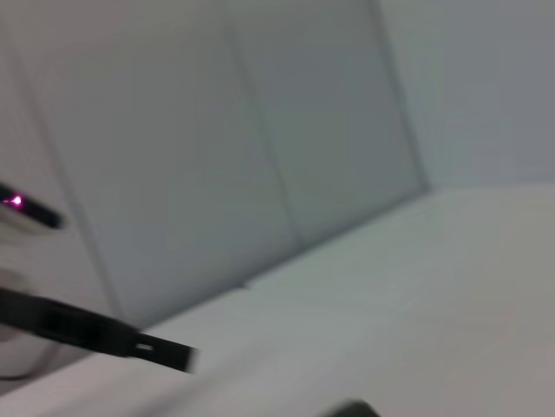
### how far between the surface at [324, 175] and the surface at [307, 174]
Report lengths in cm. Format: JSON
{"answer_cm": 4.7}

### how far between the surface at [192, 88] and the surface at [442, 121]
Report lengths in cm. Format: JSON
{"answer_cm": 53.9}

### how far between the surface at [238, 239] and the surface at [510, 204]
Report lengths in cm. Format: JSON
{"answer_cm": 48.0}

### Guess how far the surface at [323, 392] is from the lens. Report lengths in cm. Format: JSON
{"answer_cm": 47.8}

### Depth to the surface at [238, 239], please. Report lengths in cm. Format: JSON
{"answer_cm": 100.1}

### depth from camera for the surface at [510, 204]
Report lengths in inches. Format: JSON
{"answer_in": 33.7}

